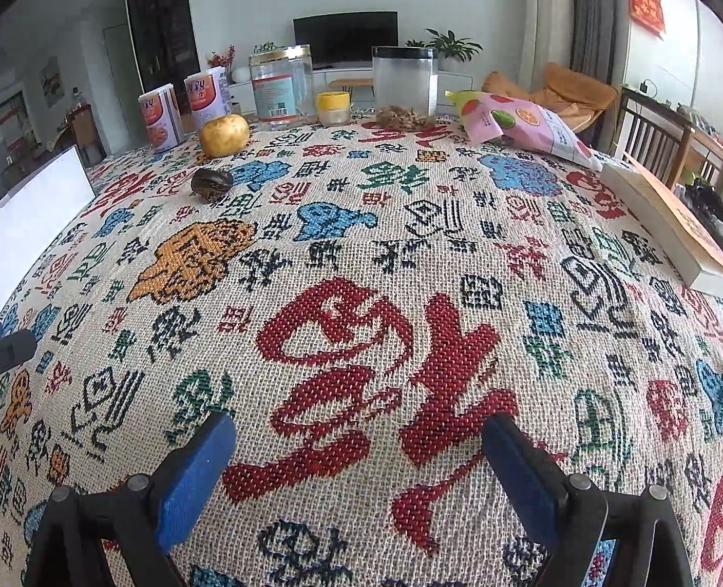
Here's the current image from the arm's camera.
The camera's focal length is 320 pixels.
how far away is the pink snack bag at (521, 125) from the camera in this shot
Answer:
0.302 metres
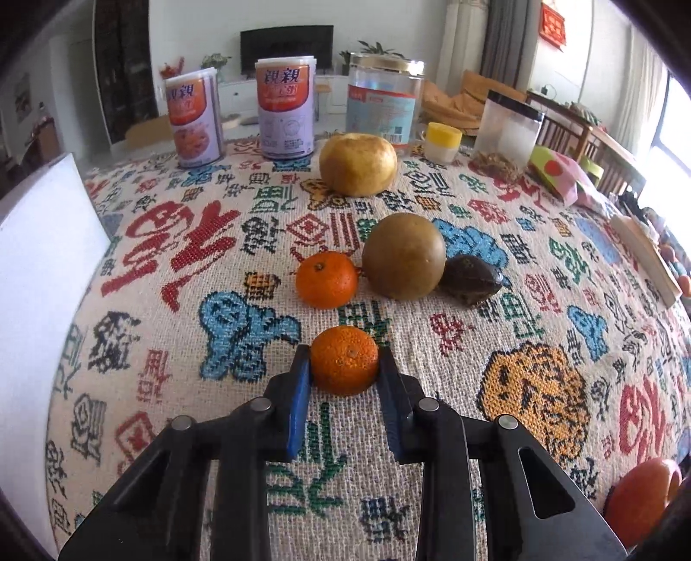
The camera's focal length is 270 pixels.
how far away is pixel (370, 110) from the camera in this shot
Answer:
0.244 metres
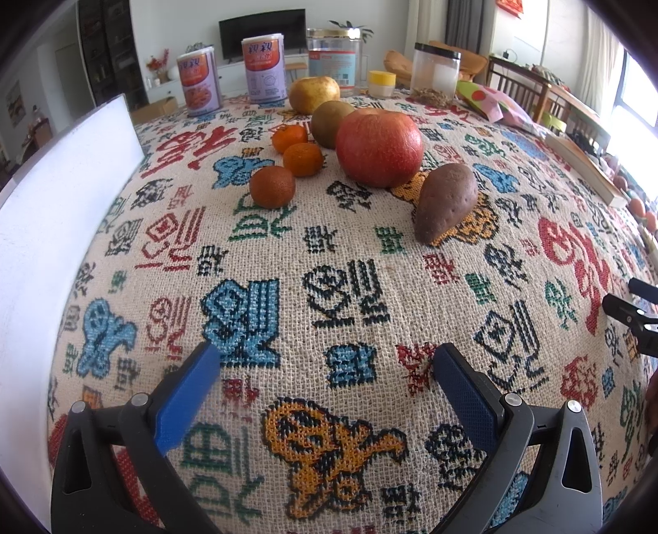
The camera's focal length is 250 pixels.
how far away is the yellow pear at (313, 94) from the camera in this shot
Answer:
0.261 metres
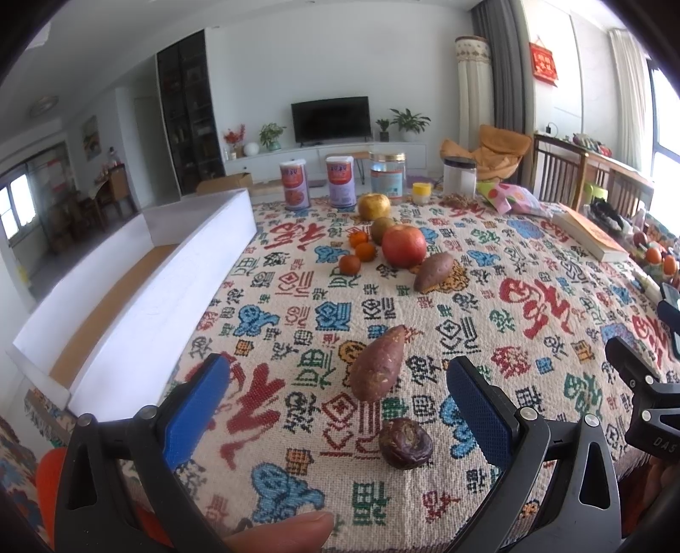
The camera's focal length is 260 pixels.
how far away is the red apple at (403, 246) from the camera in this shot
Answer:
0.356 metres
